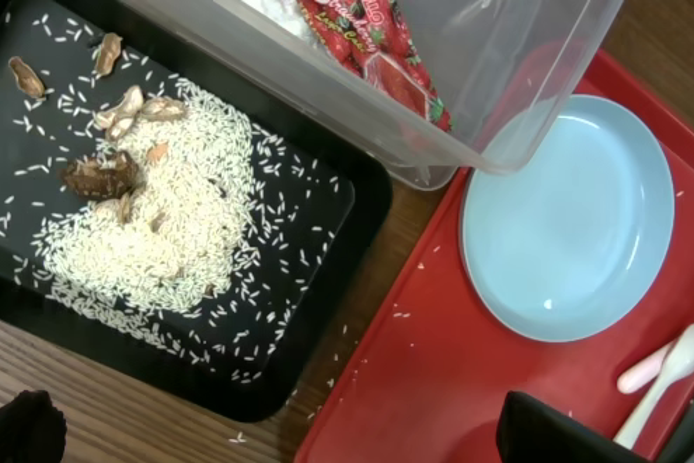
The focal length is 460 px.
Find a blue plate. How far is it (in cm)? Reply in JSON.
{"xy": [568, 218], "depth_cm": 36.1}
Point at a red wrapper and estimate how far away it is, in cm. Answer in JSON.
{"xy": [372, 51], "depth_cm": 28.4}
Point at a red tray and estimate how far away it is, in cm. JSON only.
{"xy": [421, 366], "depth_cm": 35.3}
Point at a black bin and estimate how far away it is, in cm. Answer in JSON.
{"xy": [295, 337], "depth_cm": 31.9}
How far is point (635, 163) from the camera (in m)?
0.36
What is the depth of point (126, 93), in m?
0.28
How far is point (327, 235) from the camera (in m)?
0.33
